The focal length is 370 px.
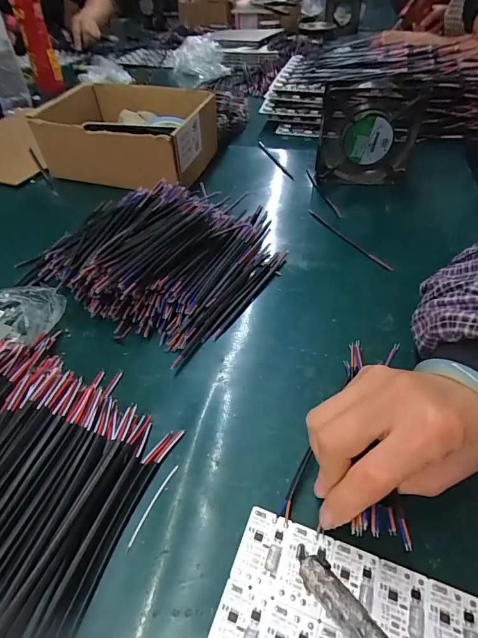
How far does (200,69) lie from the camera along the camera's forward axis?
3.389ft

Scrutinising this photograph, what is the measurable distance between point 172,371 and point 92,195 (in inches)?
14.27

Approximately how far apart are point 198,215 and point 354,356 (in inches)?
8.52

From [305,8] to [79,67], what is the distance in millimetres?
1299

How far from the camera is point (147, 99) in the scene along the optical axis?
62.9 centimetres

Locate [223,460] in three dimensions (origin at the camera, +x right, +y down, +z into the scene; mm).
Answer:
(-10, 98, 256)

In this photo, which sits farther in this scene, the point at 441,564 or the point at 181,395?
the point at 181,395

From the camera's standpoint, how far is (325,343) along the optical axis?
1.072ft

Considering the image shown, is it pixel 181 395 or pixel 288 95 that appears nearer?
pixel 181 395

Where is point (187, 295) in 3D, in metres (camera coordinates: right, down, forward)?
(-0.049, -0.023, 0.351)

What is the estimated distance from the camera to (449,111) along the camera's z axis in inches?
22.82

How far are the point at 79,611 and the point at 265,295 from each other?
0.896 ft

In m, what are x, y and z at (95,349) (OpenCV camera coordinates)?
(-0.129, 0.027, 0.330)

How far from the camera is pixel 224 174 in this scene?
554mm

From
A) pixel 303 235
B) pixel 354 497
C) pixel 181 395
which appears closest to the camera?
pixel 354 497

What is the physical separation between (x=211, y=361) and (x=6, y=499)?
16.5 centimetres

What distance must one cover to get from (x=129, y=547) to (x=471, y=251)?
36.6cm

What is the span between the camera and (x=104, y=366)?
31.6 cm

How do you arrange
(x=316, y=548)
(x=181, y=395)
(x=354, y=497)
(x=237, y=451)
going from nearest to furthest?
(x=354, y=497) < (x=316, y=548) < (x=237, y=451) < (x=181, y=395)

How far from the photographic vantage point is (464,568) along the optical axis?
205 mm

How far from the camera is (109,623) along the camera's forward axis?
194mm

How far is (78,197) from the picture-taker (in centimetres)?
54.3

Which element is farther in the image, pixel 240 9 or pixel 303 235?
pixel 240 9
